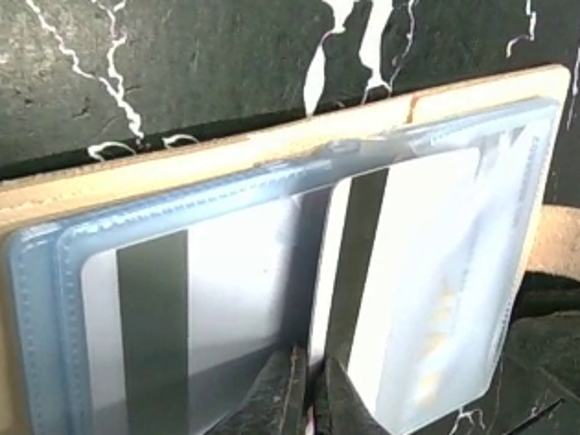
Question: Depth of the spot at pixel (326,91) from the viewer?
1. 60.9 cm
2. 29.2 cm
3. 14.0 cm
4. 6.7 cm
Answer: 3. 14.0 cm

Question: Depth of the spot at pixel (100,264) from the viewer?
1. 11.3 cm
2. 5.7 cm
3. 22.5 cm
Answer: 1. 11.3 cm

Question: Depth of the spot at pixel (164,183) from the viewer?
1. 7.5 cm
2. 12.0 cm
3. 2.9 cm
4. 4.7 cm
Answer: 2. 12.0 cm

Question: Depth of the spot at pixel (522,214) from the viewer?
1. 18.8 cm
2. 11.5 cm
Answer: 1. 18.8 cm

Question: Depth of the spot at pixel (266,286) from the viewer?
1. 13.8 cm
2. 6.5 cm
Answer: 1. 13.8 cm

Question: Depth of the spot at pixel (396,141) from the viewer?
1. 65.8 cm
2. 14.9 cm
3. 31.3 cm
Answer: 2. 14.9 cm

